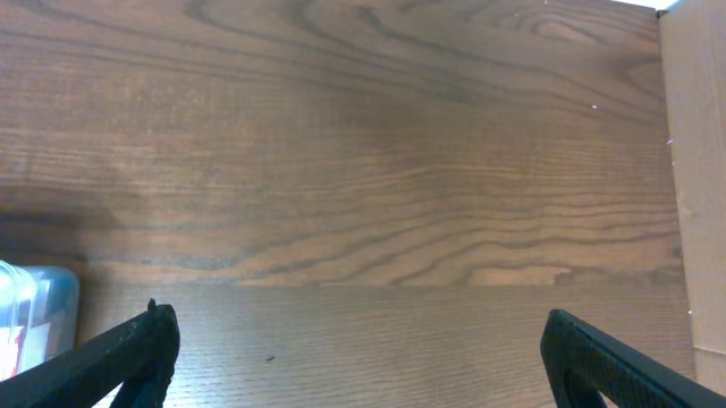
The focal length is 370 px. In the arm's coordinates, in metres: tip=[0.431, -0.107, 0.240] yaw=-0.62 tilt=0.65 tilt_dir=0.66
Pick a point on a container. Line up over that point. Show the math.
Container: pixel (39, 288)
Spot straight below the gripper: (302, 290)
Error right in the image ~ -0.178 m
Error up in the image ~ 0.005 m
Image right, in the arm's axes = (cos(yaw), sin(yaw)) = (cos(-0.62), sin(-0.62)) = (0.814, -0.581)
Image up, in the arm's axes = (-sin(yaw), cos(yaw)) = (0.581, 0.814)
Move = error right * image right + error up * image up = -0.178 * (0.814, -0.581) + 0.005 * (0.581, 0.814) = (-0.142, 0.107) m
New position = tip + move = (0.431, -0.107) + (-0.142, 0.107) = (0.289, 0.000) m
Length of the move = sqrt((-0.142)**2 + 0.107**2) = 0.178 m
Already lined up (within 0.02 m)? 0.178 >= 0.02, so no
